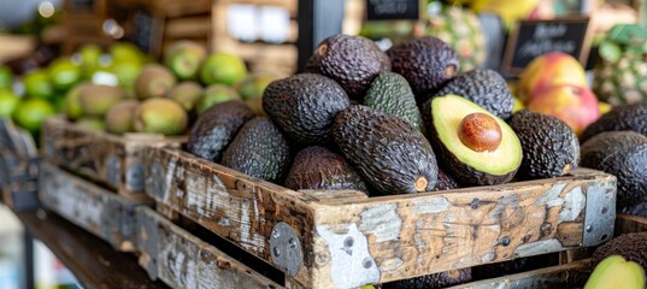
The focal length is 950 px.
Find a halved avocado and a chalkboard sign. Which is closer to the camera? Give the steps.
Halved avocado: at (463, 154), depth ≈ 86.0 cm
Chalkboard sign: at (546, 41), depth ≈ 139.1 cm
Compare the depths: 86.0 < 139.1
Closer: halved avocado
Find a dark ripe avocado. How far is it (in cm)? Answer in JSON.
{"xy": [386, 151], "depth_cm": 83.4}
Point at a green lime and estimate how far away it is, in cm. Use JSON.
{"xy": [223, 69], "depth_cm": 124.8}
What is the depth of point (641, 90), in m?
1.289
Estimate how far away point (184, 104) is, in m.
1.183
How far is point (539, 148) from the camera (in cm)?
90.0
